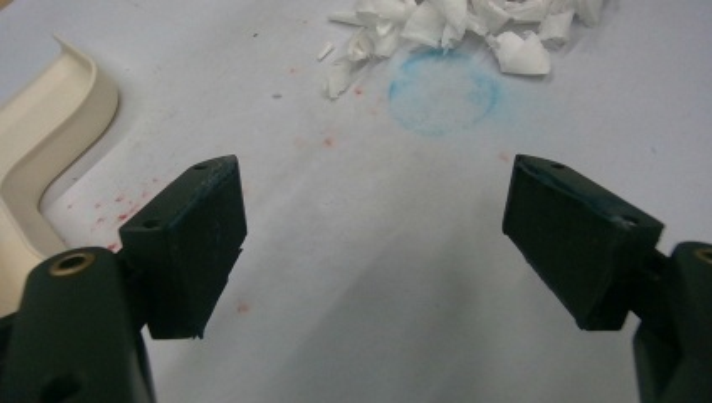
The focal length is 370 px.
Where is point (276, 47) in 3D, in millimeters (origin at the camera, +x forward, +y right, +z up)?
(197, -43, 83)

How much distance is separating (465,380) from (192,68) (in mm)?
206

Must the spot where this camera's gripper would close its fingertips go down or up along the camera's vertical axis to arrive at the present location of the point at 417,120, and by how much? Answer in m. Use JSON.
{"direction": "up", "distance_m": 0.029}

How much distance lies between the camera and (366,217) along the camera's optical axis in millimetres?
136

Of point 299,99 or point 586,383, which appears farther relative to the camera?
point 299,99

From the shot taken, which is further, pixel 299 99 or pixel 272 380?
pixel 299 99

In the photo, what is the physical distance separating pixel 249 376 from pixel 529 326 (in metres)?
0.089

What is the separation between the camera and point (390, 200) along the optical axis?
13.7cm

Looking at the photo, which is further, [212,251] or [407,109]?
[407,109]

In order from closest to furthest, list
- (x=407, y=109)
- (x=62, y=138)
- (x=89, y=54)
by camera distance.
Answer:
(x=407, y=109) < (x=62, y=138) < (x=89, y=54)

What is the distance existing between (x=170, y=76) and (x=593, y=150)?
213 mm

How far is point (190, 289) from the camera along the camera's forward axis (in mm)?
76

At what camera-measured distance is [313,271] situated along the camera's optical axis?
0.131 m

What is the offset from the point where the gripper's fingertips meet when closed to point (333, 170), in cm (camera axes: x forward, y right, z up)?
(4.2, -1.4, 0.8)

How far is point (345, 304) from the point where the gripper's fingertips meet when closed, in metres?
0.043

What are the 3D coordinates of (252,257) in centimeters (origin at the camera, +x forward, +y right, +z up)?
(13.9, -4.0, -2.1)

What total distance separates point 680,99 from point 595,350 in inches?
3.77

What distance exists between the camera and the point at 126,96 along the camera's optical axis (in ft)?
0.686

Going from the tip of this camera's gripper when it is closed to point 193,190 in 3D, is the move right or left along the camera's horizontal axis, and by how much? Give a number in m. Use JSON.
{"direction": "left", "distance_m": 0.042}

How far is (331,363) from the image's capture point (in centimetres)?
11.5

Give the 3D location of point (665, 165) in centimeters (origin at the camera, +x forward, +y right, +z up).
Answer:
(11.9, 10.2, 1.2)

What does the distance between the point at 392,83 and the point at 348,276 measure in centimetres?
9.0

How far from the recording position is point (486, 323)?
4.32 inches

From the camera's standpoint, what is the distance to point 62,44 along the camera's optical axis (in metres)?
0.224

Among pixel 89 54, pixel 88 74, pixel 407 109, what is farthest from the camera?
pixel 89 54

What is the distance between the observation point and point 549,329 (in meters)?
0.105

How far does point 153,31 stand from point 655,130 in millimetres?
275
